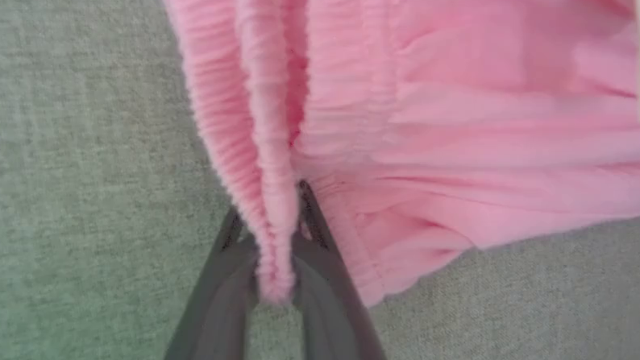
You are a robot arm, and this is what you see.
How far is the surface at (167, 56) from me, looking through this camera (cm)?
about 9.1 centimetres
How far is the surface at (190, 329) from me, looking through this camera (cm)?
about 6.4 centimetres
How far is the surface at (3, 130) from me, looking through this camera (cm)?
about 7.8 centimetres
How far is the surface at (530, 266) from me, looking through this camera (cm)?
about 14.8 centimetres
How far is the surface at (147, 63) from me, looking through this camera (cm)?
about 9.0 centimetres
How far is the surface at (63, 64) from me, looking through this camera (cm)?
about 8.2 centimetres
